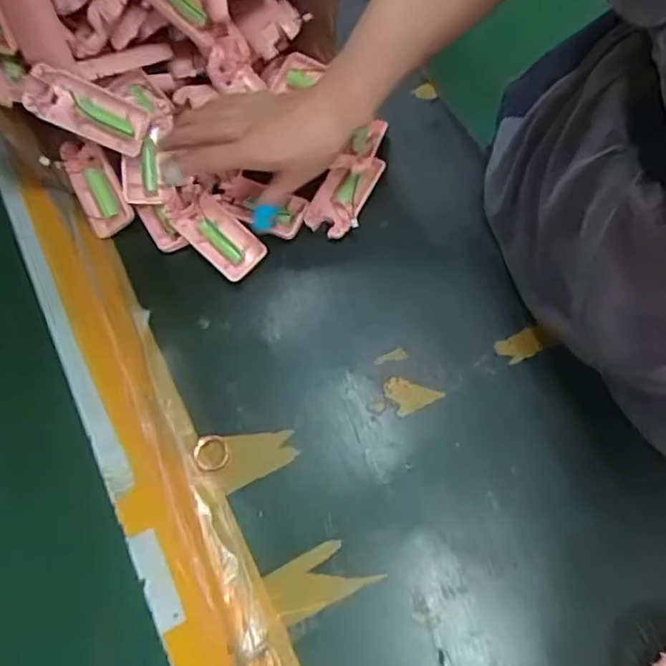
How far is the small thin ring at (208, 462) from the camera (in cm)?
46.7
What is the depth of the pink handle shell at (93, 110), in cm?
48.7
